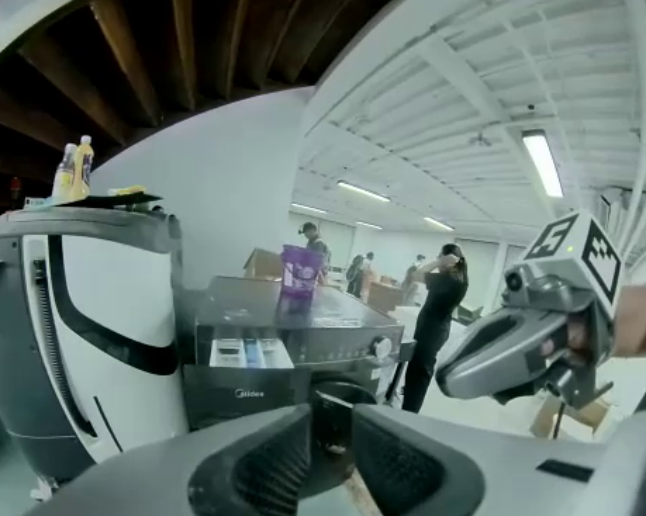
(1) Out of point (220, 387) and point (489, 231), which one is the farther away?
Solution: Point (489, 231), it's more distant.
(2) So how far away from us is point (134, 310) in this picture?
Solution: About 46.0 cm from the camera.
(3) What's the range from the camera to point (521, 350)?
Solution: 10.5 cm or so.
(4) Where along the depth axis is point (317, 288), counting from the camera?
Solution: 100.7 cm.
(5) Determine whether point (324, 288) or point (380, 265) is closer to the camera.
Solution: It's point (324, 288).
